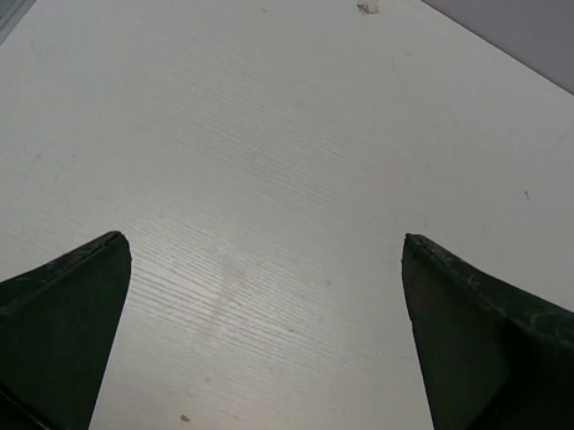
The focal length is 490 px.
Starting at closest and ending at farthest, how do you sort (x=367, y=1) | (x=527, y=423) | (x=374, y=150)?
(x=527, y=423), (x=374, y=150), (x=367, y=1)

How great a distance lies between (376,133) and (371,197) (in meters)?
0.068

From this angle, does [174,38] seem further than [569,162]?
No

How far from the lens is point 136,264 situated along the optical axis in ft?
1.214

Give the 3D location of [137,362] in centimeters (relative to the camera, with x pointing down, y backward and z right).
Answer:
(10.5, -35.3, -10.7)

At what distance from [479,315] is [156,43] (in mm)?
405

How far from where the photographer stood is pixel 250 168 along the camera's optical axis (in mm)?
423

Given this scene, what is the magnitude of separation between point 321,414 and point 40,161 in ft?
0.953

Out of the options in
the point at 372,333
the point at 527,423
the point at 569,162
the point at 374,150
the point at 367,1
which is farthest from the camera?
the point at 569,162

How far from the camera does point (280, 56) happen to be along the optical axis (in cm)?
46.6

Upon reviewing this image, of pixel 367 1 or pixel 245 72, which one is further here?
pixel 367 1

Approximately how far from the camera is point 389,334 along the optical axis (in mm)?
427

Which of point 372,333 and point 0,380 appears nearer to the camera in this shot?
point 0,380

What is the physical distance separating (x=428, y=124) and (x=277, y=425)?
12.76 inches

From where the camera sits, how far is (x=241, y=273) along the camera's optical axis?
0.397 m

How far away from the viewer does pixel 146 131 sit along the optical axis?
0.401 metres

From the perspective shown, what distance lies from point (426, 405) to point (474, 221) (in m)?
0.185

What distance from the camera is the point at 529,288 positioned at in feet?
1.622

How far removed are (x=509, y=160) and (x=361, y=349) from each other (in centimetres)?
27.6

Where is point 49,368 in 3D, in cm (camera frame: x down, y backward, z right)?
(3.1, -10.0, -4.8)

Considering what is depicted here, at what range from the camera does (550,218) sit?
0.530 metres

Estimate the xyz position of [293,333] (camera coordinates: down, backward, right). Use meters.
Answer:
(0.095, -0.399, 0.005)

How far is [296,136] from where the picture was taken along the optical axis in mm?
448
